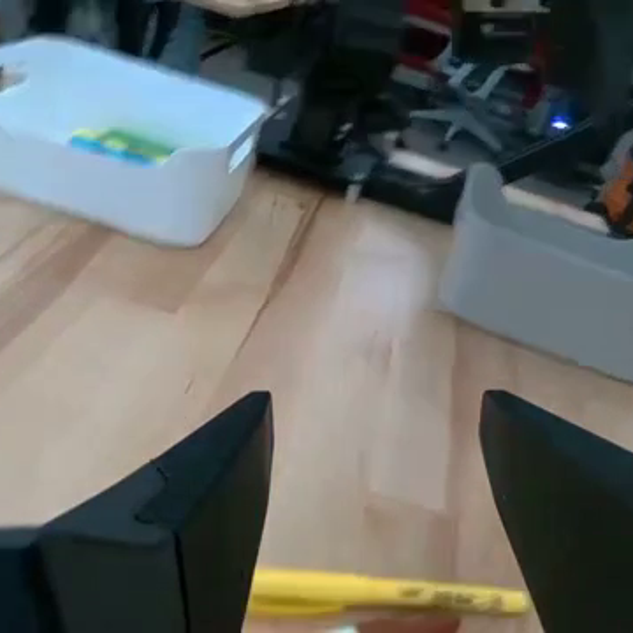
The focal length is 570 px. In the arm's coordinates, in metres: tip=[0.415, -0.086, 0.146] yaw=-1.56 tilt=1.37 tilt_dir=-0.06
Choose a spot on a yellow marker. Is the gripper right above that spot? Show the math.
Yellow marker: pixel (287, 591)
Going straight down, the gripper lands: below the image
Error right in the image ≈ 0.015 m
Error up in the image ≈ 0.052 m
Image right, in the arm's axes = (cos(yaw), sin(yaw)) = (cos(-1.56), sin(-1.56)) = (0.011, -1.000)
Image up, in the arm's axes = (-sin(yaw), cos(yaw)) = (1.000, 0.011)
Move = error right × image right + error up × image up = 0.015 × (0.011, -1.000) + 0.052 × (1.000, 0.011) = (0.052, -0.014) m
Target = tip + move = (0.415, -0.086) + (0.052, -0.014) = (0.467, -0.100) m
Length of the move = √(0.052² + (-0.014)²) = 0.054 m
Lined up (within 0.02 m)? 0.054 ≥ 0.02, so no
